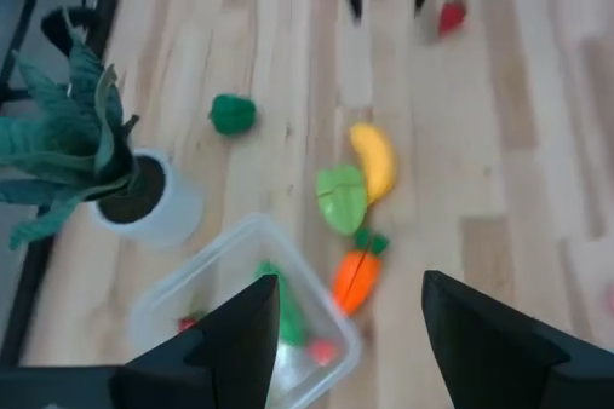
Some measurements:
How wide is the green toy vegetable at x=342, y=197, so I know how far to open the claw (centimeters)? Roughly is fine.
5 centimeters
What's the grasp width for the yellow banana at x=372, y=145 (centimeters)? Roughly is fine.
3 centimeters
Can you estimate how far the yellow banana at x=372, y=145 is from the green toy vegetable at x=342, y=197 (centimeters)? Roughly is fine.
7 centimeters
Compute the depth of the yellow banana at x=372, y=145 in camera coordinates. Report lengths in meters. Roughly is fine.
0.42 meters
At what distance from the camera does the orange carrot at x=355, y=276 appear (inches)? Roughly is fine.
15 inches
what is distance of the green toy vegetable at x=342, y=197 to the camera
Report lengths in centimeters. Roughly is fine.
40 centimeters
